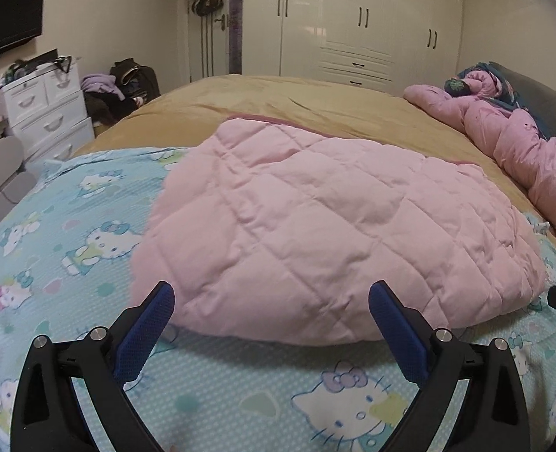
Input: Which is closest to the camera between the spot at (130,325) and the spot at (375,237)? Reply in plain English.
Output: The spot at (130,325), by the look of it.
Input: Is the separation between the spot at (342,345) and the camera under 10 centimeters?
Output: no
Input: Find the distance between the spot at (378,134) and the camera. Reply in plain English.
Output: Around 64.0 centimeters.
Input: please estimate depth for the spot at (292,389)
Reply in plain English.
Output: 18.4 centimeters.
